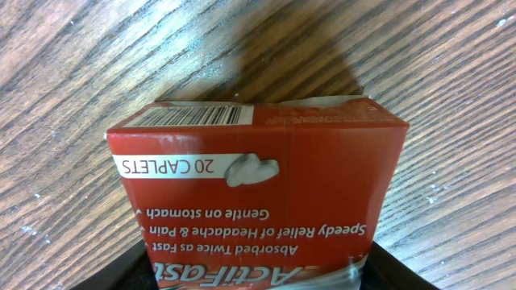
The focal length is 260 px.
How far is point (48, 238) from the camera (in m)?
0.113
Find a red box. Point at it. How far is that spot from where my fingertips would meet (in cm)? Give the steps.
Where the fingertips would meet: pixel (255, 239), depth ≈ 9.5 cm
Red box: pixel (256, 180), depth ≈ 5.9 cm
Forward = object depth - fingertip depth = 5.9 - 9.5 = -3.6 cm
Right of the fingertips ≈ 0.0 cm
Down from the fingertips ≈ -2.7 cm
Total distance = √(forward² + right² + down²) = √((-3.6)² + 0.0² + (-2.7)²) = 4.5 cm
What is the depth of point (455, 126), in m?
0.090
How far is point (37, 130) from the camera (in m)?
0.091
